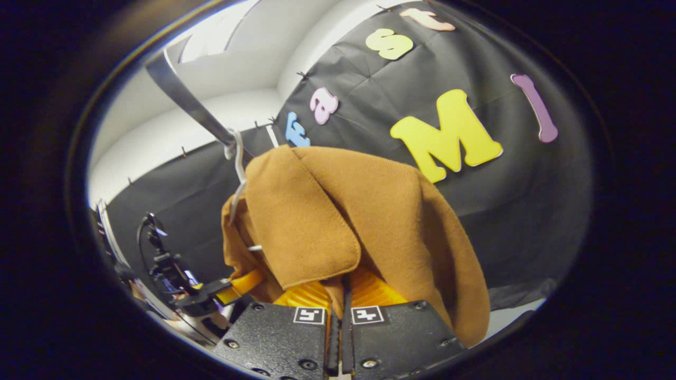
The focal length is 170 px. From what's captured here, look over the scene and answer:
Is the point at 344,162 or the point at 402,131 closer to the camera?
the point at 344,162

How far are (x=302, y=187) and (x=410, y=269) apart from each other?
0.09m

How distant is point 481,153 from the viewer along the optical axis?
0.37m

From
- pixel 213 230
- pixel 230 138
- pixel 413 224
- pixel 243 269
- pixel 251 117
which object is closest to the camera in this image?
pixel 413 224

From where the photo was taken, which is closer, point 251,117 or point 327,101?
point 327,101

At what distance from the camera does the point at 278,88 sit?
2097 millimetres

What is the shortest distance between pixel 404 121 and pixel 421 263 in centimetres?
60.0

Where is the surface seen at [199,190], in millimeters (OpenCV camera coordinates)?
(-1059, -24, 955)

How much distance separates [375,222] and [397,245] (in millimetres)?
20

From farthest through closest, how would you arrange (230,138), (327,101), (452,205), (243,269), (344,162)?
(327,101) > (452,205) > (243,269) > (230,138) > (344,162)

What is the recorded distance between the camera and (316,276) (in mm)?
88

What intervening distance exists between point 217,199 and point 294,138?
30.63 inches

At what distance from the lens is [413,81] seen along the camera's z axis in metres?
0.45

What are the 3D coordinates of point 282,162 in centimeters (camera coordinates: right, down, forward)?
(-4.1, -2.5, 11.5)

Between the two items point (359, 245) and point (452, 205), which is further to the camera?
point (452, 205)

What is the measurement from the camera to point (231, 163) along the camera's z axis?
1.12 m

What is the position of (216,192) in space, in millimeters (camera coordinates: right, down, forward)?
(-925, -10, 1029)

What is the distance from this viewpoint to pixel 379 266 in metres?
0.09

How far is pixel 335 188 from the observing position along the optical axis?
108mm

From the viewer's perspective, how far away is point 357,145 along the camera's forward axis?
0.73m

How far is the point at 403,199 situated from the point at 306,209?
5.9cm

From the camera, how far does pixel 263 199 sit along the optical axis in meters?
0.11

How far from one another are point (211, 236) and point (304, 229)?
1300 millimetres
